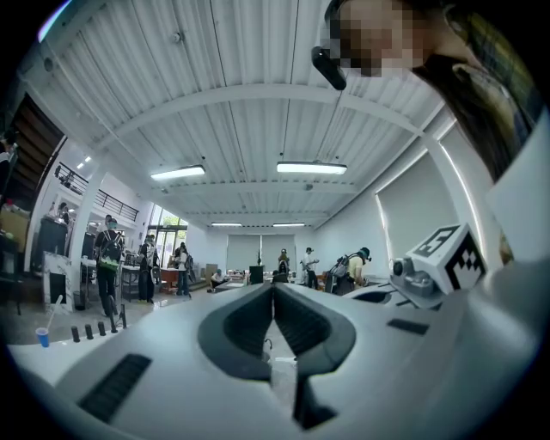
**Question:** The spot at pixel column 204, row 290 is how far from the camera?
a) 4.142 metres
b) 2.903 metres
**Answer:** a

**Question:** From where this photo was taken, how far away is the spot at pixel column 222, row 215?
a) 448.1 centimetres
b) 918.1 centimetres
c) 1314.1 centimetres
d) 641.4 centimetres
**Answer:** a

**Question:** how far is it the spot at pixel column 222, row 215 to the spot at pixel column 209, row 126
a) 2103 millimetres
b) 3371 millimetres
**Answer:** b

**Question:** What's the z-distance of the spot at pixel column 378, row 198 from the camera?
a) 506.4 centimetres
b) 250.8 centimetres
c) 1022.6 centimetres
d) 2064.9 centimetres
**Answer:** b

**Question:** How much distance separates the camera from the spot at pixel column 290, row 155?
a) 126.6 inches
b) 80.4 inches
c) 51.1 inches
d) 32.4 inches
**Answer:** b

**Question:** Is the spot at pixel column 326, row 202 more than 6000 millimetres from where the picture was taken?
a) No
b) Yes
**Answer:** a

